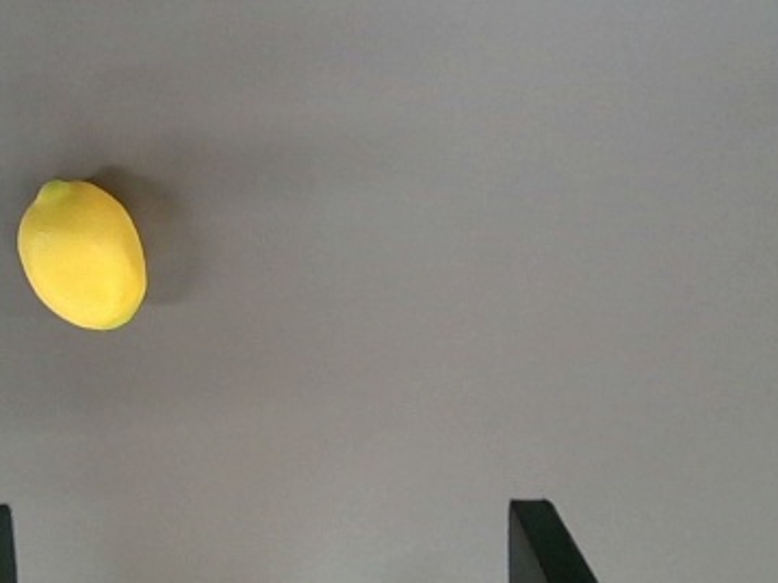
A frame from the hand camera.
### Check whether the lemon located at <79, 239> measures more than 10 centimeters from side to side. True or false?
False.

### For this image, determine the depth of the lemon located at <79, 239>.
44.8 centimeters.

